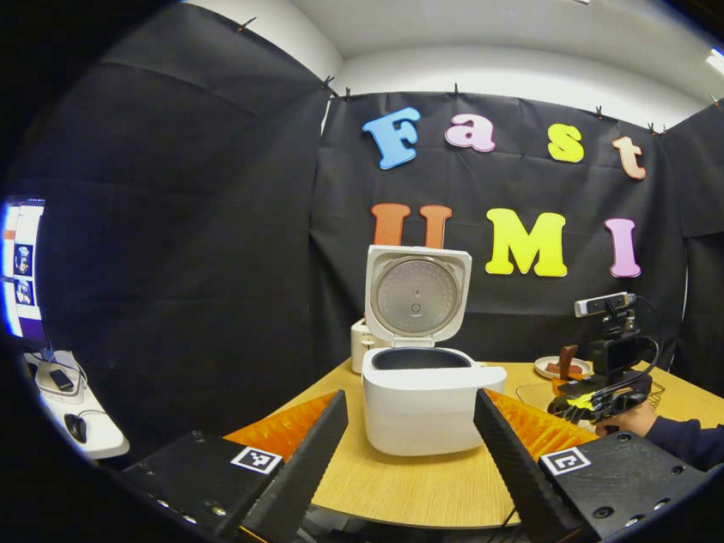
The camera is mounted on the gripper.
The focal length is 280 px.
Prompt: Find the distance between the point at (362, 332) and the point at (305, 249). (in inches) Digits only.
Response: 18.9

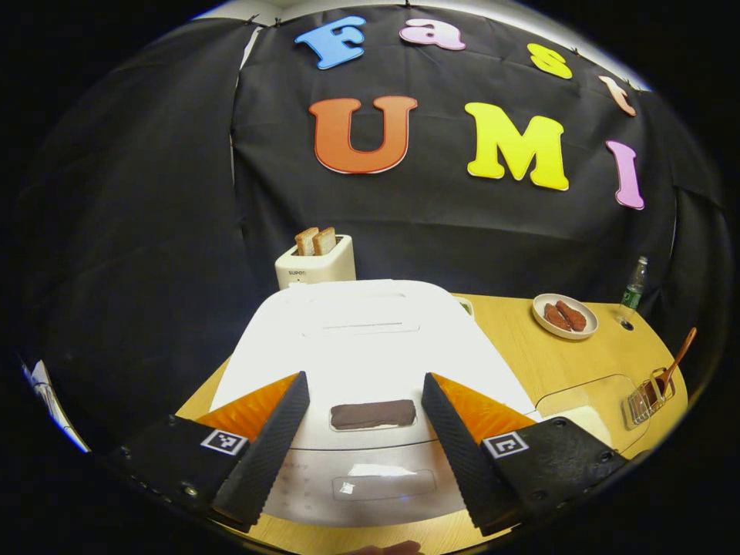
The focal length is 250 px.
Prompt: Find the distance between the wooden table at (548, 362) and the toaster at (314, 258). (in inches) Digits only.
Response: 19.4

